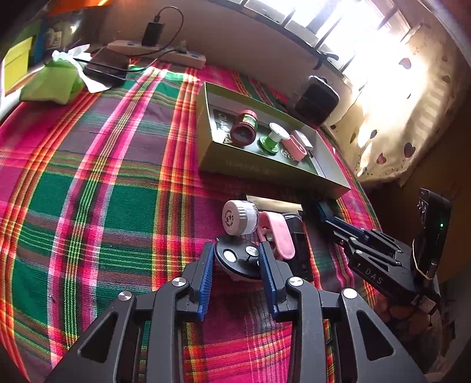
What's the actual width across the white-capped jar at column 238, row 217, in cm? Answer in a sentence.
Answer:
For the white-capped jar at column 238, row 217, the width is 2.9 cm.
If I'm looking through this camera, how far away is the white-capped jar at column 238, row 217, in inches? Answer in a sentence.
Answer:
The white-capped jar at column 238, row 217 appears at a camera distance of 5.1 in.
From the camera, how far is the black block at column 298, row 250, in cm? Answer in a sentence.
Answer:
The camera sees the black block at column 298, row 250 at a depth of 14.2 cm.
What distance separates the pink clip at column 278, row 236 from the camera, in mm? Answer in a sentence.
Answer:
From the viewpoint of this photo, the pink clip at column 278, row 236 is 140 mm away.
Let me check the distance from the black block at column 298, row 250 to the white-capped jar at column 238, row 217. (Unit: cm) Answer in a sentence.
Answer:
Measured in 3D, the distance from the black block at column 298, row 250 to the white-capped jar at column 238, row 217 is 6.1 cm.
